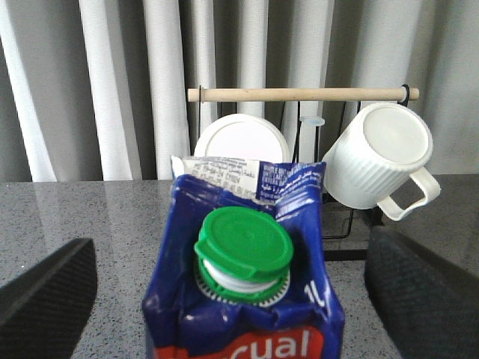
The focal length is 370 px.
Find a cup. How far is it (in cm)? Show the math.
Location: (383, 149)
Edge pixels: (344, 131), (431, 200)
Span in the image = √((431 - 344)² + (200 - 131)²) = 111 px
Physical span ≈ 10.0 cm
Depth = focal length · physical span / span in the image = 370 · 10.0 / 111 = 33.3 cm
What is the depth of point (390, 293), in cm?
8.8
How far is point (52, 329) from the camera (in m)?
0.08
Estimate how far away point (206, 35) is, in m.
0.49
